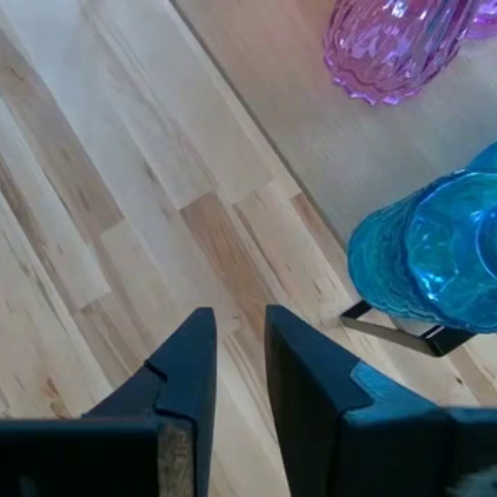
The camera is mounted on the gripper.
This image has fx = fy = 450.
The pink vase at (392, 39): lateral and vertical shift needed to align the TCP?
A: right: 0.085 m, up: 0.075 m B: left: 0.085 m, down: 0.075 m C: left: 0.085 m, up: 0.075 m D: right: 0.085 m, down: 0.075 m
Answer:
A: right: 0.085 m, up: 0.075 m
Estimate how far from the lens the pink vase at (392, 39) is.
A: 0.218 m B: 0.660 m C: 0.379 m
Answer:
A: 0.218 m
Please report the left/right offset of the blue vase at (463, 253) from the gripper.
A: right: 0.079 m B: left: 0.079 m
Answer:
A: right: 0.079 m
Along the approach axis only, how far from the fingertips to the blue vase at (463, 253)?
A: 0.065 m B: 0.044 m
Answer:
B: 0.044 m
